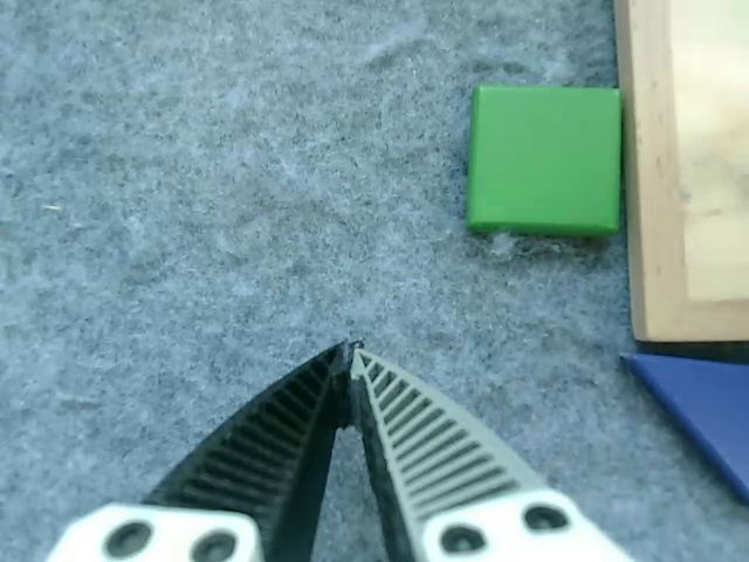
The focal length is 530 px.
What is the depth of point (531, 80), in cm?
13.4
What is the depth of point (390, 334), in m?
0.131
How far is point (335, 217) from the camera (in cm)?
13.5
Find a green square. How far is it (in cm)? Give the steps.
Pixel: (544, 158)
Endpoints: (469, 158), (621, 163)
Size in the image = √((621 - 469)² + (163 - 158)²) = 152 px
Actual size ≈ 3.5 cm
Depth = focal length × actual size / size in the image = 530 × 3.5 / 152 = 12.2 cm
